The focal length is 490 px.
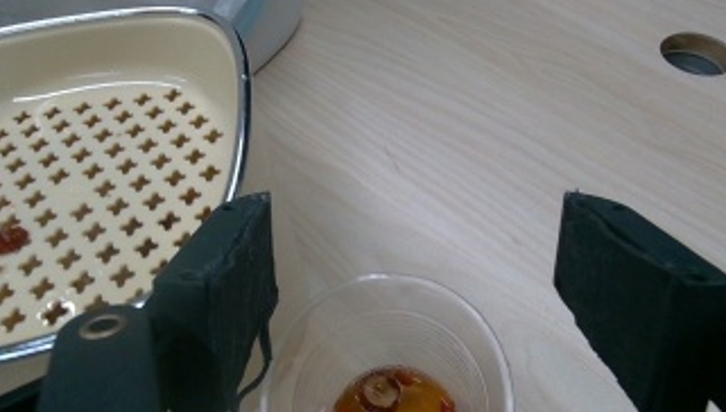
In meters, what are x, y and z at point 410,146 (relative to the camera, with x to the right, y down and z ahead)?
(0.031, -0.039, 0.315)

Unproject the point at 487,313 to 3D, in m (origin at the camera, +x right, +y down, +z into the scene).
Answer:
(0.062, 0.053, 0.245)

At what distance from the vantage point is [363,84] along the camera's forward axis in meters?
0.35

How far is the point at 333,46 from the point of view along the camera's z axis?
15.07 inches

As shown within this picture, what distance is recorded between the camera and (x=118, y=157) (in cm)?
18.5

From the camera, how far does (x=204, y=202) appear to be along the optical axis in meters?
0.17

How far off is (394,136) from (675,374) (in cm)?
26.0

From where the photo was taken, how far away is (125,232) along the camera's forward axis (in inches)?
6.58

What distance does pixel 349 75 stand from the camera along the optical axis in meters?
0.36

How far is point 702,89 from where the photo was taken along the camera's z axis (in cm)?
32.3

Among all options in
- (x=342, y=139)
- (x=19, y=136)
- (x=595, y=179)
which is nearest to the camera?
(x=19, y=136)

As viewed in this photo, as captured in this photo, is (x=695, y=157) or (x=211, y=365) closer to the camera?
(x=211, y=365)

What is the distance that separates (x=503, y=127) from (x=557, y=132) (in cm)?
3.4

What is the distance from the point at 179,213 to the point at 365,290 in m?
0.07

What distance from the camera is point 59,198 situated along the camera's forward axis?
17.5 cm

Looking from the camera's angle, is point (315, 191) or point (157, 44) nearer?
point (157, 44)

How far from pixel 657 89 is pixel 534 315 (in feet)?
0.64

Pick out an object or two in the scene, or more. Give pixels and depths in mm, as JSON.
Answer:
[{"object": "cup", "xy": [392, 372], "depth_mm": 205}]
